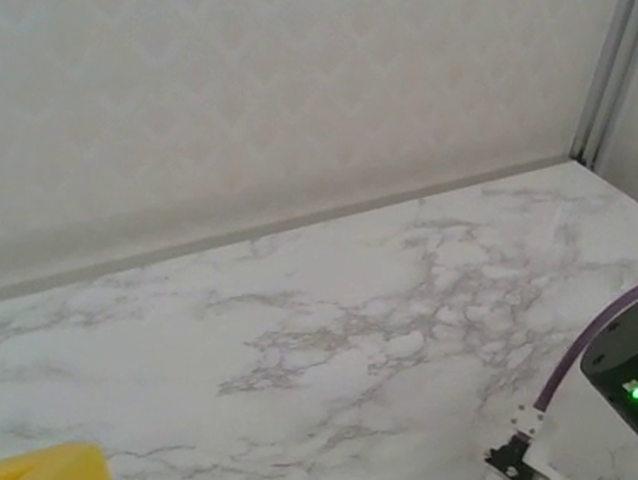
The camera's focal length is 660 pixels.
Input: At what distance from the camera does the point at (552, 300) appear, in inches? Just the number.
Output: 24.0
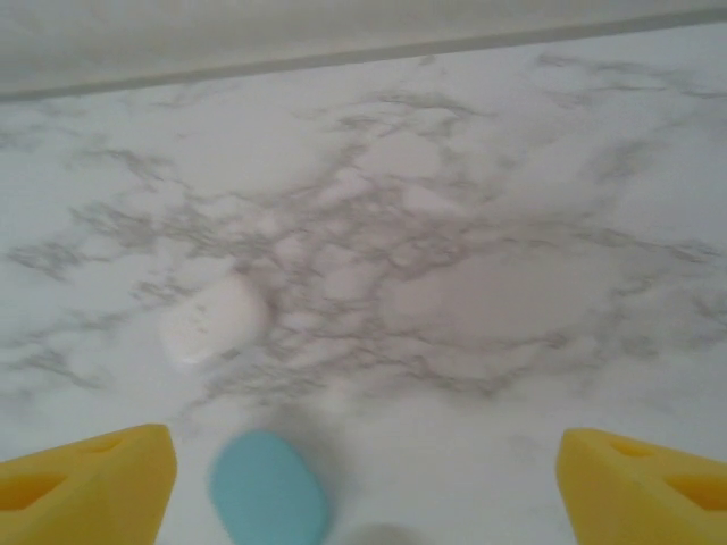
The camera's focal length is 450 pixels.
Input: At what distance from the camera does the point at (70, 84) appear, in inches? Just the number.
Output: 16.4
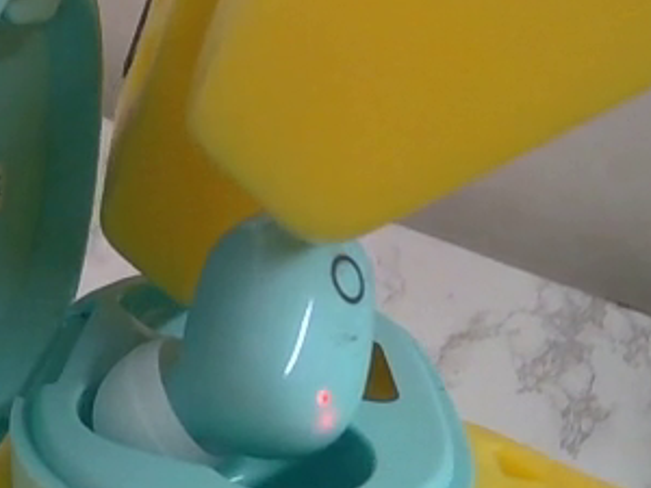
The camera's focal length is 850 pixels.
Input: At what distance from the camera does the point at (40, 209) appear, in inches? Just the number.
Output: 3.6
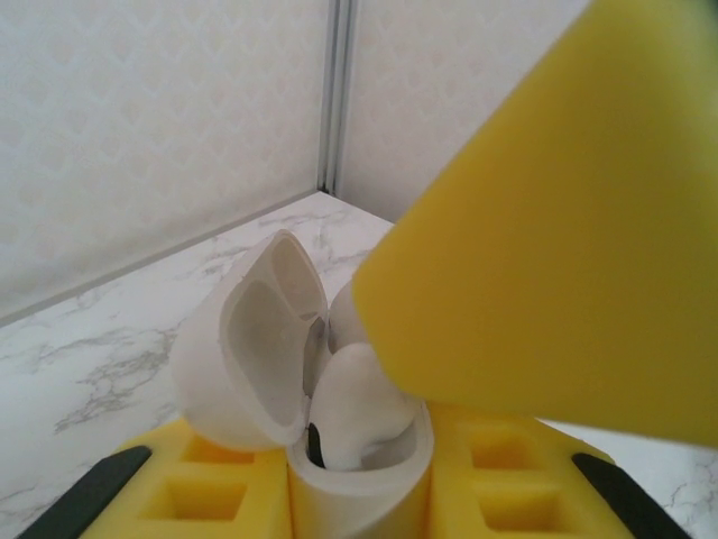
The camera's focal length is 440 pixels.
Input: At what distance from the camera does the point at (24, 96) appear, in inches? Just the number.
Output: 16.9
